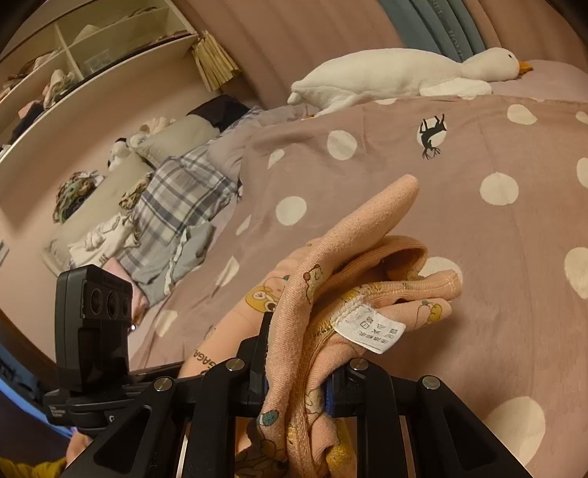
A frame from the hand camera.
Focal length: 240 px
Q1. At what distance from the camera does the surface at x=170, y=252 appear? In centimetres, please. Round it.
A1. Around 69 centimetres.

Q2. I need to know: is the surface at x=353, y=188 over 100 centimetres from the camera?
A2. Nope.

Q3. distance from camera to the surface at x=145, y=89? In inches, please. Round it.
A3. Maybe 43 inches.

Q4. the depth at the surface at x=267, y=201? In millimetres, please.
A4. I'd say 526 millimetres.

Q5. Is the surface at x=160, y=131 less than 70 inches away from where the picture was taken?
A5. Yep.

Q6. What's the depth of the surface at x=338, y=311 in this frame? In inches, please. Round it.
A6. Its depth is about 4 inches.

